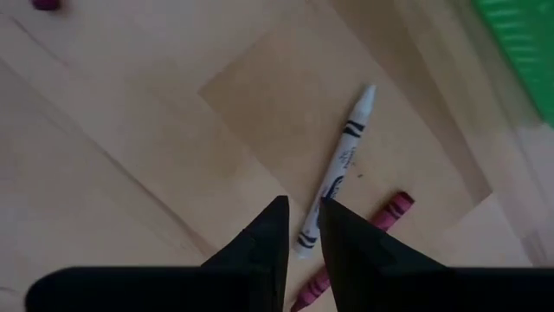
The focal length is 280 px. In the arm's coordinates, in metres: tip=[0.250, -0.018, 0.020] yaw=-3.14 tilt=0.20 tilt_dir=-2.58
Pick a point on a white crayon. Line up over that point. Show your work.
White crayon: at (338, 170)
Spot straight below the gripper: (290, 179)
Gap right in the picture ≈ 0.023 m
Gap up in the picture ≈ 0.005 m
Picture right, in the arm's axes = (cos(yaw), sin(yaw)) = (cos(-3.14), sin(-3.14)) = (-1.000, -0.002)
Picture up, in the arm's axes = (-sin(yaw), cos(yaw)) = (0.002, -1.000)
Move = gap right × picture right + gap up × picture up = 0.023 × (-1.000, -0.002) + 0.005 × (0.002, -1.000) = (-0.023, -0.005) m
Goal = tip + move = (0.250, -0.018) + (-0.023, -0.005) = (0.227, -0.023) m
Length of the move = √((-0.023)² + (-0.005)²) = 0.024 m
Lined up before the move (within 0.02 m)? 0.024 ≥ 0.02, so no
